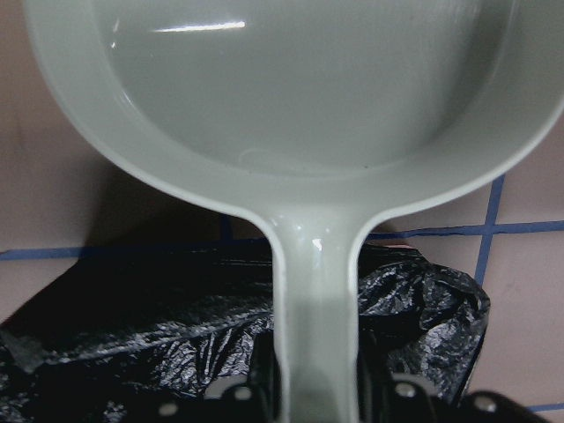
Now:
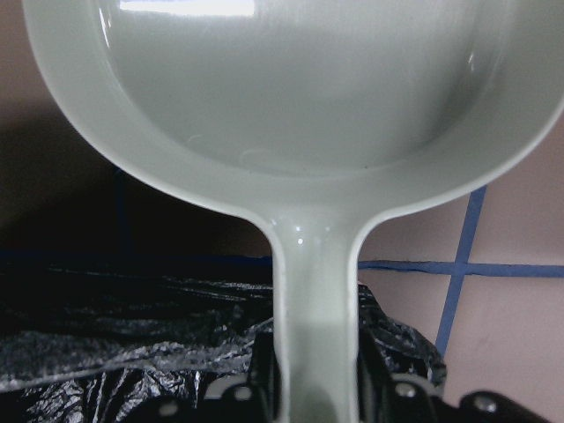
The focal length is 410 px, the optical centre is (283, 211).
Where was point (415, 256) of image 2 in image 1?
[453, 223]
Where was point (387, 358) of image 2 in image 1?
[449, 295]
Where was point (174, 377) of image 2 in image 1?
hidden
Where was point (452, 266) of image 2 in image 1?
[482, 228]
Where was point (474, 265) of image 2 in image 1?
[500, 226]
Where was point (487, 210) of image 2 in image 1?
[509, 181]
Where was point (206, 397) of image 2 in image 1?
on the gripper
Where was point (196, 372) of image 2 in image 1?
hidden
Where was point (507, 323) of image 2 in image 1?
[528, 270]
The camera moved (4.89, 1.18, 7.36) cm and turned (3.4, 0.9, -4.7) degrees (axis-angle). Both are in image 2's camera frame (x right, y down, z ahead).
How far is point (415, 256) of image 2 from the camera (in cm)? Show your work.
Same point in image 1: (453, 223)
Lens distortion: small
Without the rotation = (453, 223) rotated by (-3.4, -0.9, 4.7) degrees = (444, 261)
Shift in x = 444 - 415 = 29 px
Pixels from centre = 444 - 283 = 161 px
Depth = (focal length · move right - pixels from centre · move ahead) / shift = (410 · 4.89 - 161 · 7.36) / 29 = (2004.9 - 1184.96) / 29 = 819.94 / 29 = 28.3 cm
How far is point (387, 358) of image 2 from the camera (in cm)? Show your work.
Same point in image 1: (449, 295)
Lens distortion: small
Without the rotation = (449, 295) rotated by (-3.4, -0.9, 4.7) degrees = (435, 333)
Shift in x = 435 - 387 = 48 px
Pixels from centre = 435 - 283 = 152 px
Depth = (focal length · move right - pixels from centre · move ahead) / shift = (410 · 4.89 - 152 · 7.36) / 48 = (2004.9 - 1118.72) / 48 = 886.18 / 48 = 18.5 cm
